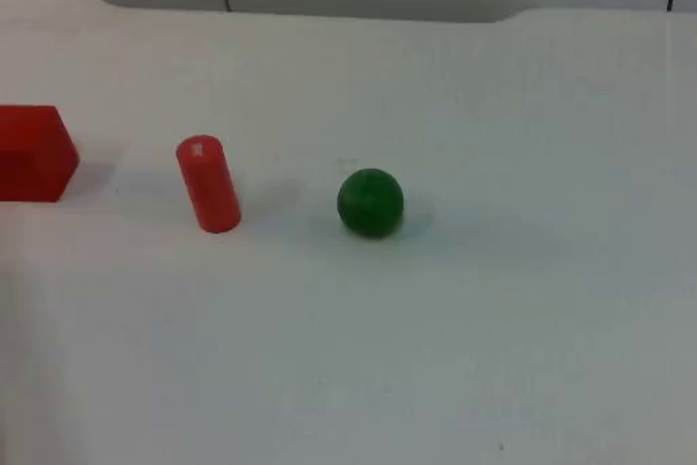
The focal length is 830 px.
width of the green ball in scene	4 centimetres
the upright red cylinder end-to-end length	7 centimetres
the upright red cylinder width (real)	3 centimetres
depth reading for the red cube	56 centimetres
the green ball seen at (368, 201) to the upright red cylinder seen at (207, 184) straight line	10 centimetres
